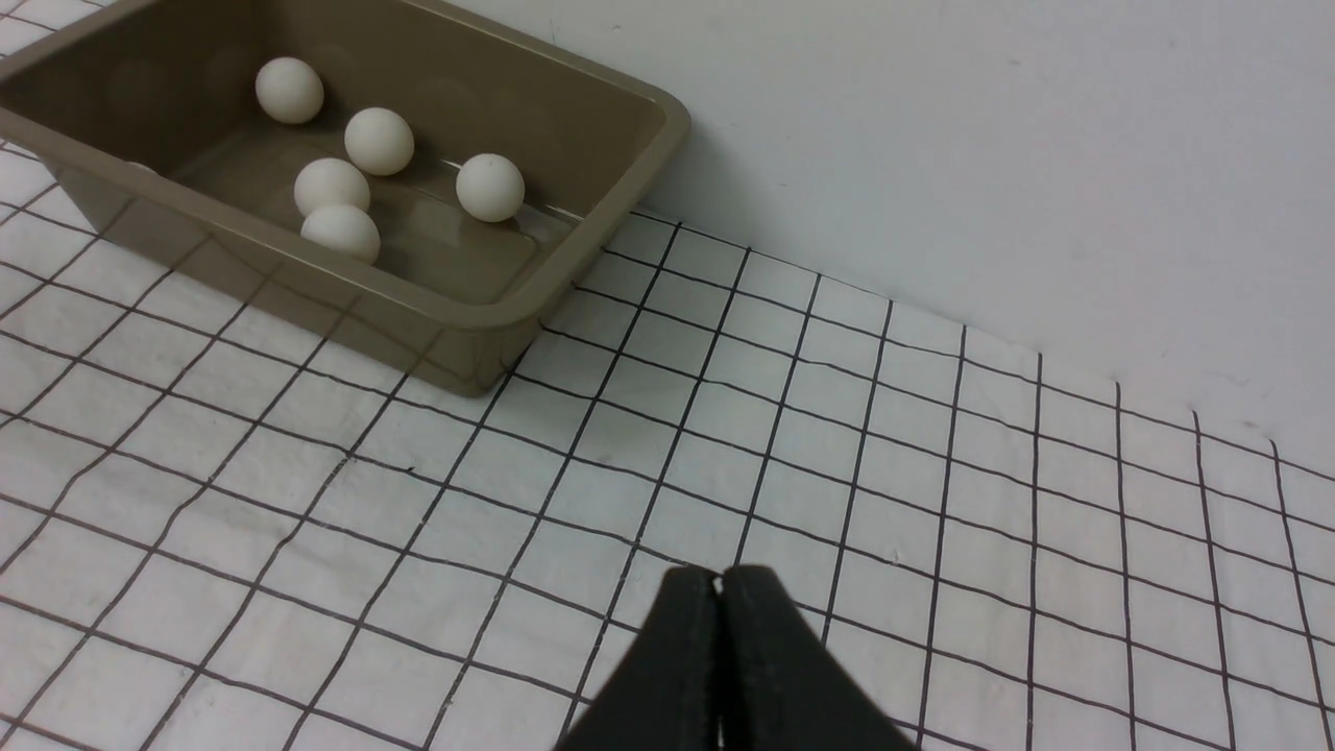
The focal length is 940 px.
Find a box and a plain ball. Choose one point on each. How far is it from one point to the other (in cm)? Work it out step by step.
Box: at (127, 92), depth ≈ 50.9 cm
Plain ball: at (289, 90), depth ≈ 57.4 cm
Difference in the image plane ≈ 6.4 cm
Depth difference = 57.4 - 50.9 = 6.5 cm
Straight-line distance = √(difference in the image plane² + depth difference²) = √(6.4² + 6.5²) = 9.1 cm
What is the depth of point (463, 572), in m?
0.42
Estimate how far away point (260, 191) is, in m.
0.55
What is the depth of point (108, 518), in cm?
40.2
